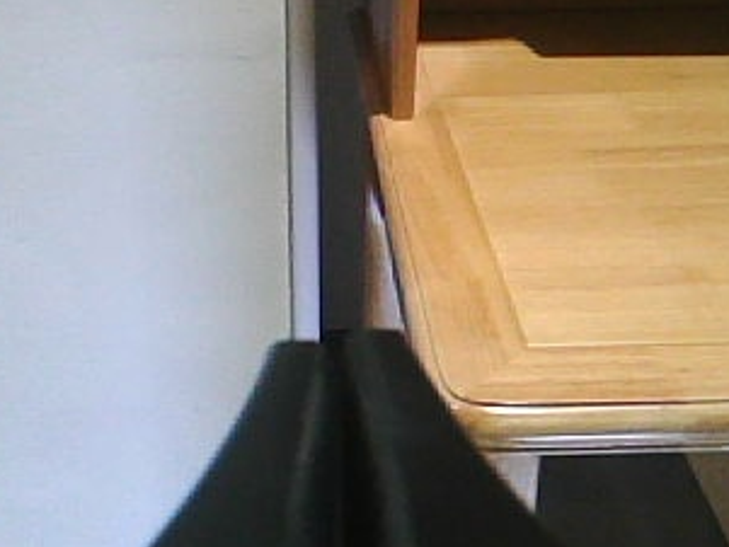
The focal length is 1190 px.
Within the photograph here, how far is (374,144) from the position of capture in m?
0.734

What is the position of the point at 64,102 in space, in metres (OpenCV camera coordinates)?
(-0.185, -0.105, 0.731)

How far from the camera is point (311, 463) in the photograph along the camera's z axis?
95mm

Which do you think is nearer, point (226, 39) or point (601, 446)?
point (601, 446)

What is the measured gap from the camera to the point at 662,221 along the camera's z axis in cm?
63.5

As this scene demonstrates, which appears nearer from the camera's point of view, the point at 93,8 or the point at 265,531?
the point at 265,531

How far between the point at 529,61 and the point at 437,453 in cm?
77.6

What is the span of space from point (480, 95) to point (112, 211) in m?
0.253

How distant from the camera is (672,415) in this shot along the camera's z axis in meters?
0.500

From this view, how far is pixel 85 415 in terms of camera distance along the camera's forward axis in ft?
2.769

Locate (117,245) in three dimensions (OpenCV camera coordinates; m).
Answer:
(-0.161, -0.018, 0.783)

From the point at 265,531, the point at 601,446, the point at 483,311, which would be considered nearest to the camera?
the point at 265,531

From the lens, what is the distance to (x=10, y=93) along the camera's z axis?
725mm

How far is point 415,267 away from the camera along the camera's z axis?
0.594 metres

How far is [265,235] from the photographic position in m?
0.786

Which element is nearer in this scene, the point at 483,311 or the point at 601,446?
the point at 601,446

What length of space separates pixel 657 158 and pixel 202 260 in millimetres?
297

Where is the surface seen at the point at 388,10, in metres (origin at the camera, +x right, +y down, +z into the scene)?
(0.015, -0.161, 0.727)

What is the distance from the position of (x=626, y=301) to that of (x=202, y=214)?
31.1cm

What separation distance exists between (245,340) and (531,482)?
336mm

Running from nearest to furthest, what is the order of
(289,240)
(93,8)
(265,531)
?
(265,531) → (93,8) → (289,240)

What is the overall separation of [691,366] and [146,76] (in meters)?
0.374

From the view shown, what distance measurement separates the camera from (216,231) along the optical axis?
0.782 m
